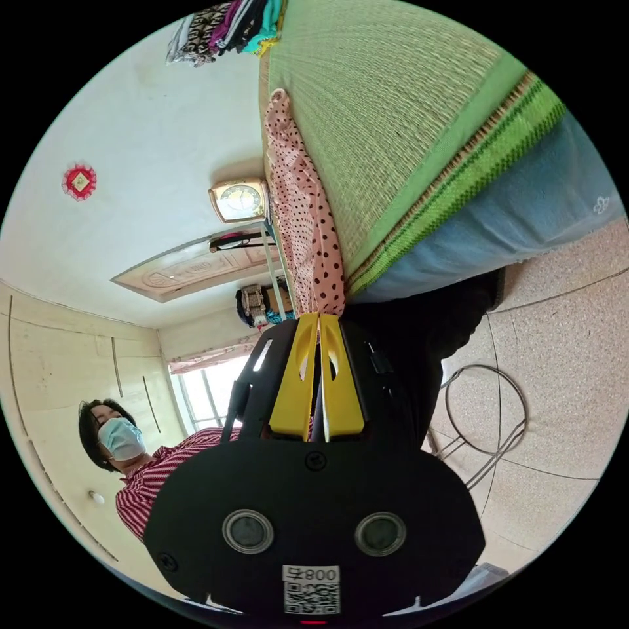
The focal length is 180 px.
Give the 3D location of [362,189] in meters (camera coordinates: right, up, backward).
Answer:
(0.042, 0.117, -0.135)

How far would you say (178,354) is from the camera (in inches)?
116.32

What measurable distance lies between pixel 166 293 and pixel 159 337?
61.24 inches

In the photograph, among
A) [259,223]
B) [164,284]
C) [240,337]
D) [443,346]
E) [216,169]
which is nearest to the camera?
[443,346]

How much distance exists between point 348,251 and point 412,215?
103mm

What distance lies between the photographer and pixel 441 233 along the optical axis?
9.1 cm

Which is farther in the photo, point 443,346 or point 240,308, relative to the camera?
point 240,308

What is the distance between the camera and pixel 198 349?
3.020m

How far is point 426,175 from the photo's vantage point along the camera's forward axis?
0.070 metres

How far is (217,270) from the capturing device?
2.033m

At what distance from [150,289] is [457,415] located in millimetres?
3127

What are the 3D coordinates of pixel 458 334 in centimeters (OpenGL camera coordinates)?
(27.6, -2.6, -28.9)

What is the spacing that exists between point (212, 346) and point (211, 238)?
2.297 metres

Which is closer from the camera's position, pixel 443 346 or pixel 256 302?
pixel 443 346

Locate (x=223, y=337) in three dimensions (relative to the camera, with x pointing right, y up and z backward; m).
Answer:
(-1.683, -0.301, -3.110)

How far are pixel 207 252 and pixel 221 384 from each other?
2.688 m

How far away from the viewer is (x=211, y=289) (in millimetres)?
2305

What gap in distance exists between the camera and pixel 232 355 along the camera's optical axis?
303.4 cm

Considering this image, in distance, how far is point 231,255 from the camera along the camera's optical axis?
181.0 cm

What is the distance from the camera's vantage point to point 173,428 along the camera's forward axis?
2.550 metres

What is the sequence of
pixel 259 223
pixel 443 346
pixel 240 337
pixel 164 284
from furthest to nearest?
pixel 240 337 → pixel 164 284 → pixel 259 223 → pixel 443 346

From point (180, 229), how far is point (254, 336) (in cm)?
228.7
